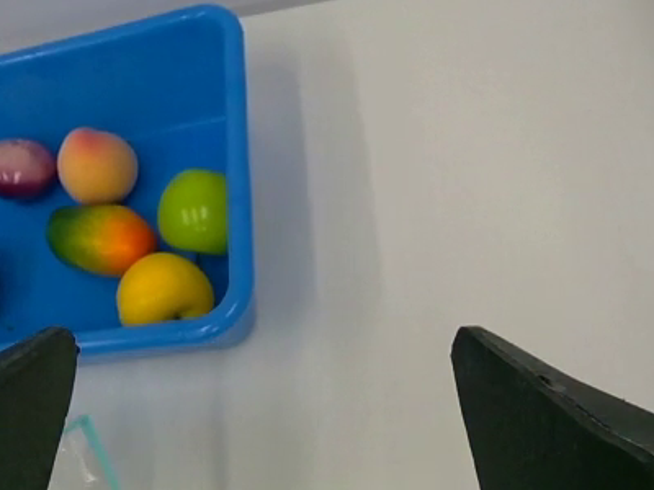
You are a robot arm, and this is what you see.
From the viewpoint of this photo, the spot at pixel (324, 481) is 19 inches away.
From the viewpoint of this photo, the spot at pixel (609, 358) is 20 inches away.
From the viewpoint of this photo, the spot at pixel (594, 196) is 22 inches away.
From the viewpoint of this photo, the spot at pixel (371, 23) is 27 inches away.
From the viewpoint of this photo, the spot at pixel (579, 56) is 24 inches away.
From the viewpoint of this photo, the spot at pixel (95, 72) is 23 inches away.
